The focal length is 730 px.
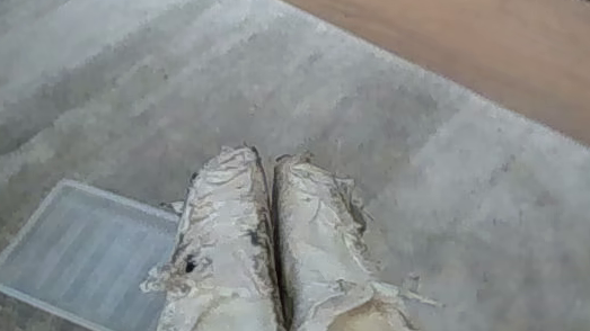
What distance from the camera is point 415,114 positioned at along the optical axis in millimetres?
1064

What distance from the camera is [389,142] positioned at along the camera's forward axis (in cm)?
102.3

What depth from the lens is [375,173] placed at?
98.2 cm

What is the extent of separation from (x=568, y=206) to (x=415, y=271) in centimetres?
22.6

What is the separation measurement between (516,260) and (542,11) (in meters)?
0.518

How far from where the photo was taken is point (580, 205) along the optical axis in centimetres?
95.7

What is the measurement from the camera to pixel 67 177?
961 mm

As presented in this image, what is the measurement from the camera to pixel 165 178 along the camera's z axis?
96.3 cm

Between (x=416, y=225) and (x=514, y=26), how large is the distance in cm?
45.7

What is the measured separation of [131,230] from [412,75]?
488mm

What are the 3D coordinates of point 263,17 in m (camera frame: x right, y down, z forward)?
(-0.058, -0.242, 1.216)

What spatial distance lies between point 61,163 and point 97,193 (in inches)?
3.28

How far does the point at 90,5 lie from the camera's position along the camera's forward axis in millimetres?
1234

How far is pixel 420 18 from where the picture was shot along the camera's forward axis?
4.025 ft

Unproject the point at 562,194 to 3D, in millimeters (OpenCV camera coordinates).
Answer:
(335, 40, 971)

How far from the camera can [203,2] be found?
124.4 cm

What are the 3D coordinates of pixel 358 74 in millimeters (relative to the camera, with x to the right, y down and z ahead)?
(88, -134, 1120)
